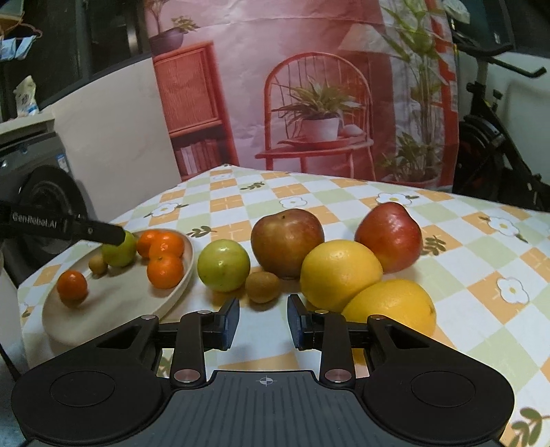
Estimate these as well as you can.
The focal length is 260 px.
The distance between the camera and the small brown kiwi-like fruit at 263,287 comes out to 8 inches.
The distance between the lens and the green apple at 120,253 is 11 inches.
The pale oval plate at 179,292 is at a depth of 8 inches.
